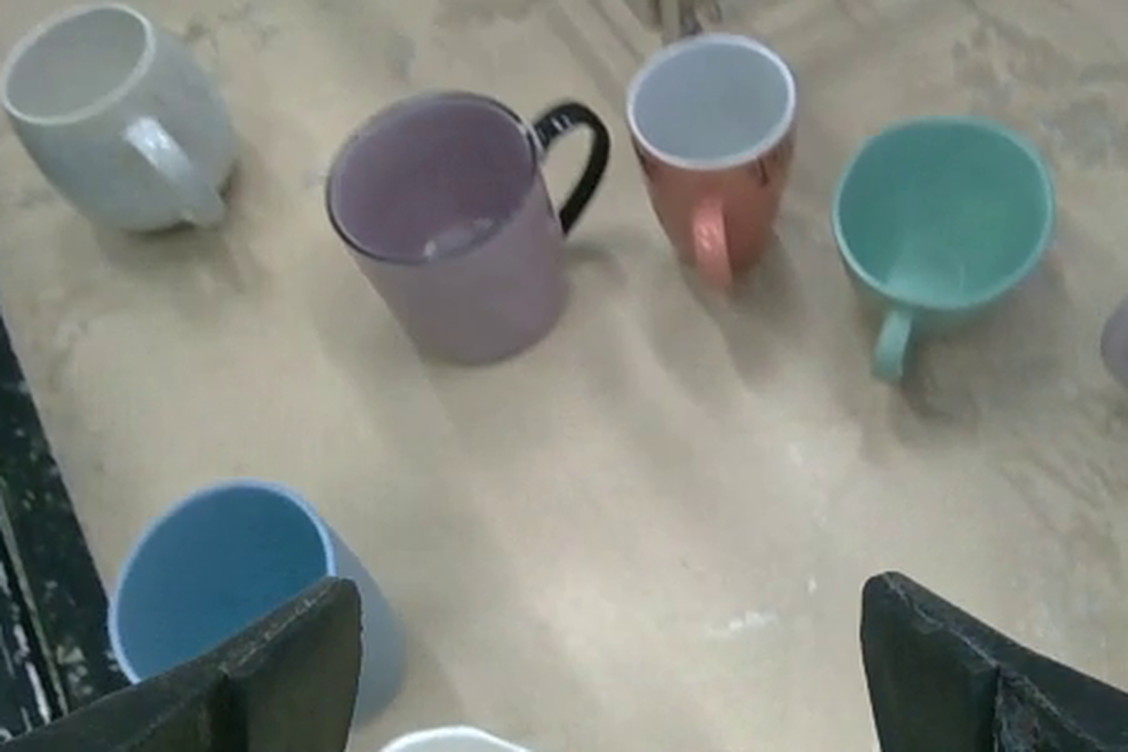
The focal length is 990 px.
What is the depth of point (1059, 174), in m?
0.464
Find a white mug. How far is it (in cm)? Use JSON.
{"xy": [111, 106], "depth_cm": 44.9}
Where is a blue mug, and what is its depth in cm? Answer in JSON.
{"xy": [239, 545], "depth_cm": 35.8}
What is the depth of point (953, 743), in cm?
10.9
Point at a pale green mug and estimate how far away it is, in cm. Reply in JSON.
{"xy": [946, 199], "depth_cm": 42.8}
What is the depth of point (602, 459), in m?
0.437
